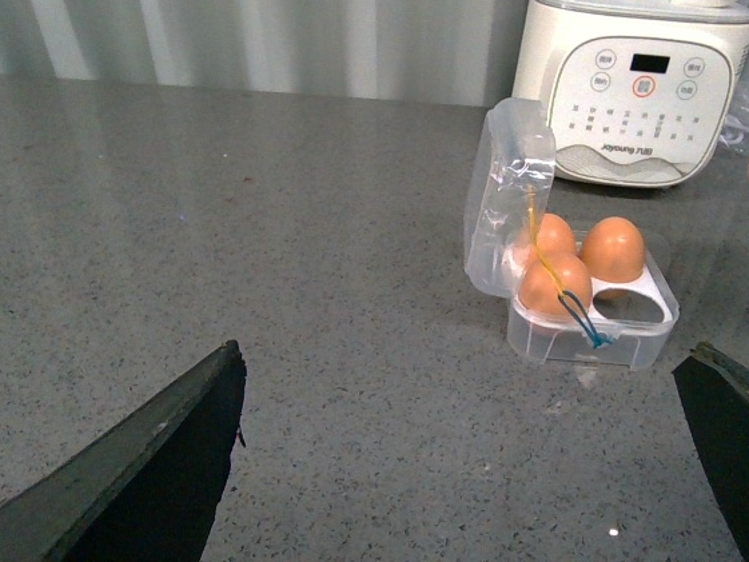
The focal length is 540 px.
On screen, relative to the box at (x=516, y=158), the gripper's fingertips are lower.
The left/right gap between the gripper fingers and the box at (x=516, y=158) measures 4 cm right.
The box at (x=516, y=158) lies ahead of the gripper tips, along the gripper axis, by 17 cm.
